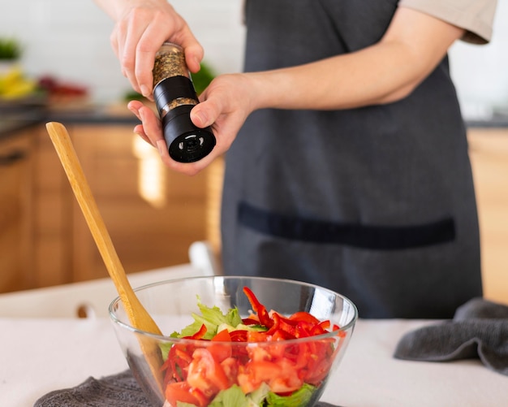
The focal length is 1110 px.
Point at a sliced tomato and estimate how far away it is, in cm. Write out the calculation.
Position in the image: (206, 373)
Edges: (194, 351), (217, 391)
Apparent span = √((217 - 194)² + (391 - 351)²) = 46 px
True span ≈ 4.0 cm
Distance = focal length × true span / apparent span = 1110 × 4.0 / 46 = 96.5 cm
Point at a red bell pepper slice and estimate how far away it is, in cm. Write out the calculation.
Position in the image: (258, 308)
Edges: (244, 287), (270, 326)
Apparent span = √((270 - 244)² + (326 - 287)²) = 47 px
True span ≈ 4.5 cm
Distance = focal length × true span / apparent span = 1110 × 4.5 / 47 = 106.3 cm
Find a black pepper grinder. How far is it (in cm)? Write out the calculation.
Position in the image: (178, 106)
Edges: (163, 44), (192, 162)
Apparent span = √((192 - 163)² + (162 - 44)²) = 122 px
True span ≈ 12.7 cm
Distance = focal length × true span / apparent span = 1110 × 12.7 / 122 = 115.5 cm
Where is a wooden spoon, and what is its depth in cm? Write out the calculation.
Position in the image: (107, 246)
Edges: (51, 122), (161, 383)
Apparent span = √((161 - 51)² + (383 - 122)²) = 283 px
True span ≈ 27.6 cm
Distance = focal length × true span / apparent span = 1110 × 27.6 / 283 = 108.3 cm
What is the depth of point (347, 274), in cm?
164.6
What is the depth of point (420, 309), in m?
1.68
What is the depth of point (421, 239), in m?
1.63
